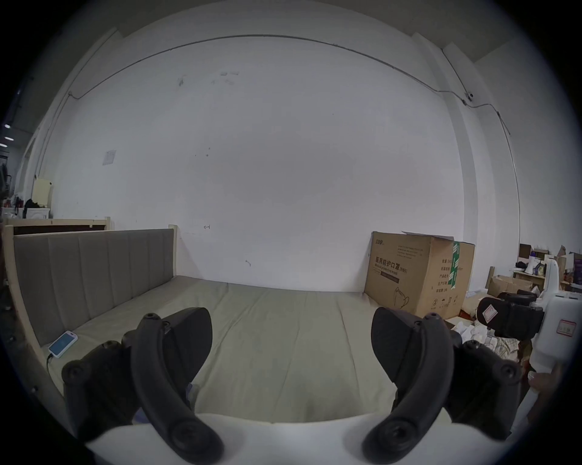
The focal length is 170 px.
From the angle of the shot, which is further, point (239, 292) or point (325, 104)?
point (325, 104)

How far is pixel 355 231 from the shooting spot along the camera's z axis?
4.137ft

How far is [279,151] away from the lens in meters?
1.182

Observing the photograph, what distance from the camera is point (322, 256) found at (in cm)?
124.5

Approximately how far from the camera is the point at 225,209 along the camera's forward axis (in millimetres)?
1168

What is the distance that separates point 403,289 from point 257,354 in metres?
0.842

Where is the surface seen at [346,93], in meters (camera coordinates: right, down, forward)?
(0.511, -1.292, 1.196)

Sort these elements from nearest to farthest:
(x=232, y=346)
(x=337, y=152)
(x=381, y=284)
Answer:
(x=232, y=346) → (x=381, y=284) → (x=337, y=152)

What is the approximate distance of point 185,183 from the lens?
113.0 cm

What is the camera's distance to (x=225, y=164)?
115.2 centimetres

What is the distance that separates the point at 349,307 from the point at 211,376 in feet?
2.771

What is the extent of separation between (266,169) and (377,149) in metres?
0.946

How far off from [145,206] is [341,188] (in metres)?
1.617

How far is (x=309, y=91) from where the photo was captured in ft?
3.852

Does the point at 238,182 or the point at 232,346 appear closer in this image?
the point at 232,346

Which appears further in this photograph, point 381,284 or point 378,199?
point 378,199

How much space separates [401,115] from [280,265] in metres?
1.852

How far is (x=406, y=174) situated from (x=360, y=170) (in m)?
0.495

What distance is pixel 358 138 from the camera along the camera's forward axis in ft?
4.008

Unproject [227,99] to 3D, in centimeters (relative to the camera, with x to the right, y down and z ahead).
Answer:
(-54.5, -115.3, 112.3)

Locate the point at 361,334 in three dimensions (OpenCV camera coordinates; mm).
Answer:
(319, 461, 660)

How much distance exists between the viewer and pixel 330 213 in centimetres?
123.6

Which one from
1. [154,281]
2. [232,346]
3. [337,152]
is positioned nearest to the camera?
[232,346]
